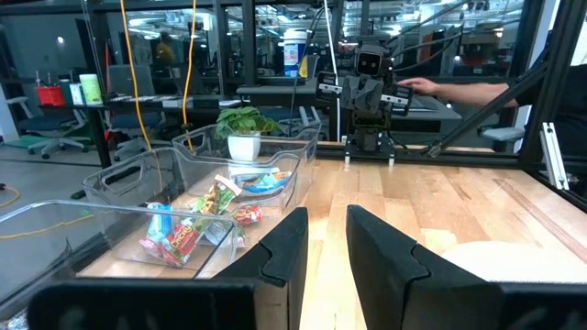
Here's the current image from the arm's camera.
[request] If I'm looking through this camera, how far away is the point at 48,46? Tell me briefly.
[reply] The point at 48,46 sits about 399.6 centimetres away.
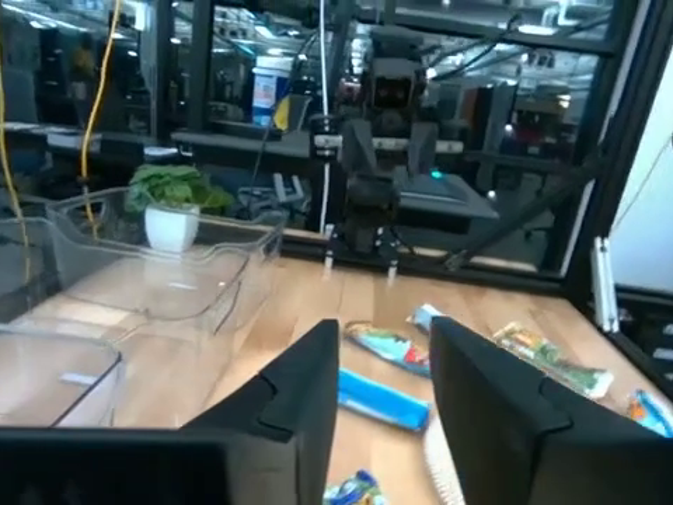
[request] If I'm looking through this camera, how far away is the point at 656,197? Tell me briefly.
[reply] The point at 656,197 sits about 188.0 centimetres away.
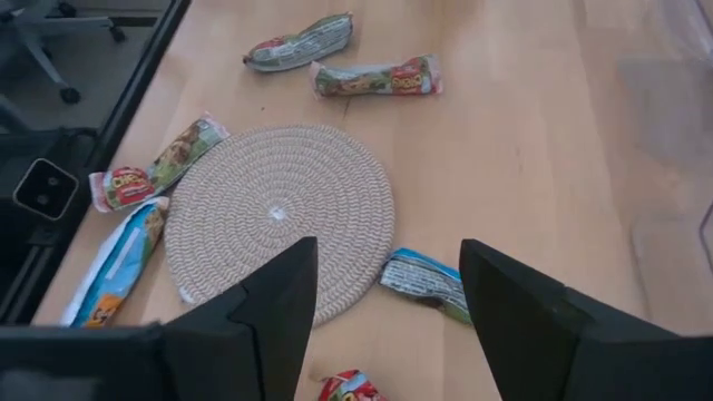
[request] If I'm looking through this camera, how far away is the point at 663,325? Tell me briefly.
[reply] The point at 663,325 sits about 25.4 centimetres away.
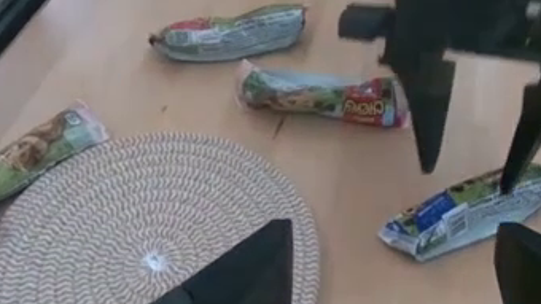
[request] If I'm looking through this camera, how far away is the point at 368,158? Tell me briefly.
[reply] The point at 368,158 sits about 37.2 centimetres away.
